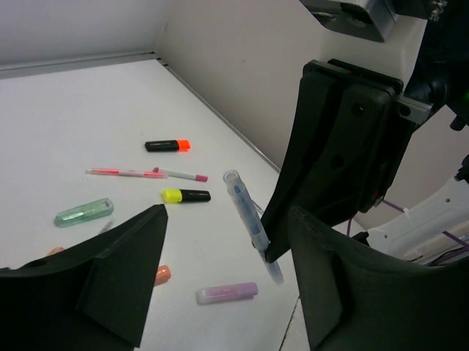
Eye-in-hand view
Query: From the fingertips, how far forward (along the gripper axis) is the pink pen at pixel [245, 290]? Use a full sentence.
Result: Ignoring sideways offset, the pink pen at pixel [245, 290] is ahead of the fingertips along the tool axis by 9.1 centimeters.
Query: Looking down the gripper's axis, how far ahead of the tips is the orange cap at pixel [163, 273]? Use a full sentence.
Result: The approach-axis offset between the TCP and the orange cap at pixel [163, 273] is 8.9 centimeters.
Query: Give the horizontal offset in the image from the fingertips to the pink pen at pixel [245, 290]. Use a full sentence.
Result: Centering the tool tip on the pink pen at pixel [245, 290] calls for a sideways translation of 2.2 centimeters right.
Query: How far must the arm move sideways so the gripper is aligned with the mint green highlighter at pixel [98, 208]? Use a full sentence.
Result: The left/right displacement of the mint green highlighter at pixel [98, 208] relative to the tool tip is 21.4 centimeters left.
Query: Does the orange cap at pixel [163, 273] lie on the left-hand or right-hand side of the gripper? Use a full sentence.
Result: The orange cap at pixel [163, 273] lies to the gripper's left.
